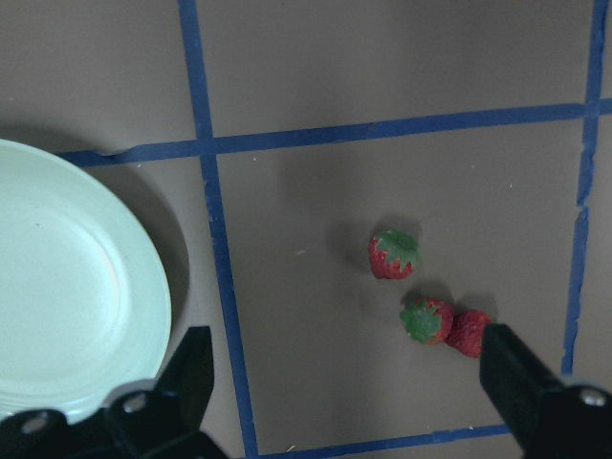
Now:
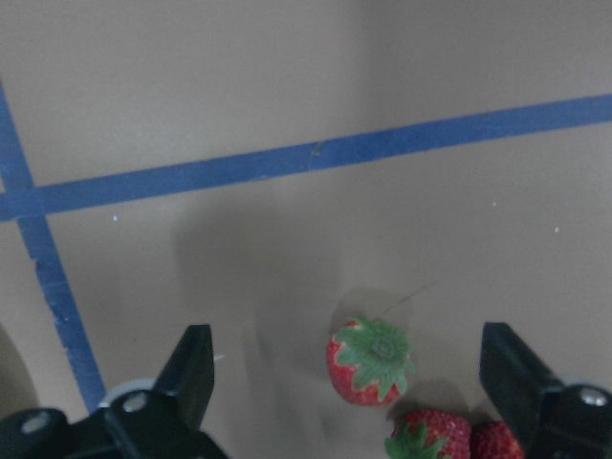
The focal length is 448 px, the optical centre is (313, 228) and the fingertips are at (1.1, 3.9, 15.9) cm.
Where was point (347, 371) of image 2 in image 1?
[382, 254]
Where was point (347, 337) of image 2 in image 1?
[383, 235]
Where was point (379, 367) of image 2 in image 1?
[401, 251]
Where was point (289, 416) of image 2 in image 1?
[339, 295]
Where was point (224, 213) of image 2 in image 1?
[316, 161]
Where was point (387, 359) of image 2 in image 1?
[406, 248]
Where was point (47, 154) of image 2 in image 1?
[223, 119]
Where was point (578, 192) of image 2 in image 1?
[524, 163]
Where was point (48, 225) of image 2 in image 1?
[216, 160]
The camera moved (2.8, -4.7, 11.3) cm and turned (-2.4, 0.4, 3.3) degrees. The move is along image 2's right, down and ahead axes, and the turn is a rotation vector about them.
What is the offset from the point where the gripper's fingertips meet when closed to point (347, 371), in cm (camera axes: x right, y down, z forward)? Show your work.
In image 1: (382, 254)
Lens distortion: small
Corrected for the turn = (382, 254) rotated by (2.4, -0.4, -3.3) degrees = (380, 231)
Shift in y = 231 - 371 = -140 px
Pixels from centre = 231 - 228 = 3 px
Depth = (focal length * move down - pixels from centre * move ahead) / shift = (448 * (-4.7) - 3 * 11.3) / (-140) = (-2105.6 - 33.9) / (-140) = -2139.5 / (-140) = 15.3 cm
Right of the camera = (x - centre x) * depth / focal length = (347 - 313) * 15.3 / 448 = 1.2 cm
Down from the camera = (y - centre y) * depth / focal length = (371 - 228) * 15.3 / 448 = 4.9 cm
Offset = (right, down, depth) - fingertips = (1.2, 4.9, 15.3) - (1.1, 3.9, 15.9) = (0.1, 1.0, -0.6) cm
Would closing now pinch that exact spot? yes
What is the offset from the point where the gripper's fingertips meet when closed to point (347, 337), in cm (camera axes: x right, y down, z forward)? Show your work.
In image 1: (383, 235)
Lens distortion: small
Corrected for the turn = (383, 235) rotated by (2.4, -0.4, -3.3) degrees = (380, 212)
Shift in y = 212 - 337 = -125 px
Pixels from centre = 212 - 228 = -16 px
Depth = (focal length * move down - pixels from centre * move ahead) / shift = (448 * (-4.7) - (-16) * 11.3) / (-125) = (-2105.6 - (-180.8)) / (-125) = -1924.8 / (-125) = 15.4 cm
Right of the camera = (x - centre x) * depth / focal length = (347 - 313) * 15.4 / 448 = 1.2 cm
Down from the camera = (y - centre y) * depth / focal length = (337 - 228) * 15.4 / 448 = 3.7 cm
Offset = (right, down, depth) - fingertips = (1.2, 3.7, 15.4) - (1.1, 3.9, 15.9) = (0.1, -0.2, -0.5) cm
Would closing now pinch that exact spot? yes
